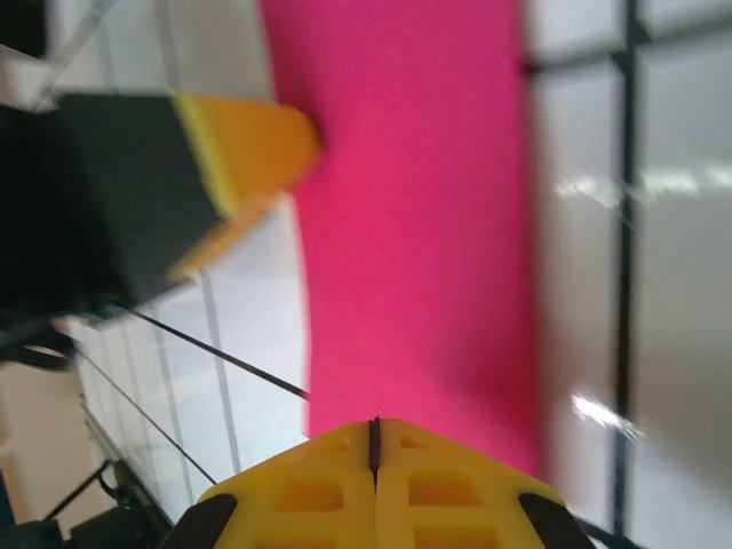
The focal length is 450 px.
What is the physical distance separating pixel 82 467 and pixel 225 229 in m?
0.775

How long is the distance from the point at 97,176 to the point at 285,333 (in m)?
0.092

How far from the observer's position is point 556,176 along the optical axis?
0.092 metres

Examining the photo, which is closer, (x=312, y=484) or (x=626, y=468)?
(x=312, y=484)

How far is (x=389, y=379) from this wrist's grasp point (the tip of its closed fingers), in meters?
0.034

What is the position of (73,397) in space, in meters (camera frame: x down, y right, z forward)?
(0.180, -0.446, 0.683)

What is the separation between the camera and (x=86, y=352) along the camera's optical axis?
57.0cm

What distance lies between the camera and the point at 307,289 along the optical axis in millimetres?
166

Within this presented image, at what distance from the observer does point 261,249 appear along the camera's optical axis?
188mm

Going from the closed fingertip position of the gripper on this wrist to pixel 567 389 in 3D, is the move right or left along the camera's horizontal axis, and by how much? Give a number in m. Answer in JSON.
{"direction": "right", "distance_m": 0.043}

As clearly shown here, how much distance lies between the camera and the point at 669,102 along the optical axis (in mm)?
76

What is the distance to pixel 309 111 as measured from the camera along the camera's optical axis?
14.6 cm

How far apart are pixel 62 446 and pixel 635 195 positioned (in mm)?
836

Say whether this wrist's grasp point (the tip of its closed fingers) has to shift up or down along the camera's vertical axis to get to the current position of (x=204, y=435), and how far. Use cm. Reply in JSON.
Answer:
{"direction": "down", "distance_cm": 6.7}

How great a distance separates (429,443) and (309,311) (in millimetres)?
96

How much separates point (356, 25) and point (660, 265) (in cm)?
9.8

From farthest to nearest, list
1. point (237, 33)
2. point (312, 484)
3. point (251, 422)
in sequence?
point (251, 422), point (237, 33), point (312, 484)

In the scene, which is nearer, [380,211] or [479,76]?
[479,76]

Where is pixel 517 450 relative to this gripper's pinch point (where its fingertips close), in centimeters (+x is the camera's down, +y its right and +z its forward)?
(0.8, 3.6, 2.0)

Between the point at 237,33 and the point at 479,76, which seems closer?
the point at 479,76

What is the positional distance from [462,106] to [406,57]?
2.2 cm

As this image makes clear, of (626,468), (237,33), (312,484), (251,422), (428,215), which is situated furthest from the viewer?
(251,422)

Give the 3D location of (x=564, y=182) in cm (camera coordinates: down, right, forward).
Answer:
(-2.0, 4.1, 9.2)

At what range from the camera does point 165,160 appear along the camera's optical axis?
0.393 ft

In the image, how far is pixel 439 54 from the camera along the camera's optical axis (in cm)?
10.6

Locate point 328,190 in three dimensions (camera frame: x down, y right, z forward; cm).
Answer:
(-2.9, -1.2, 14.7)

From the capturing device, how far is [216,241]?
13.2cm
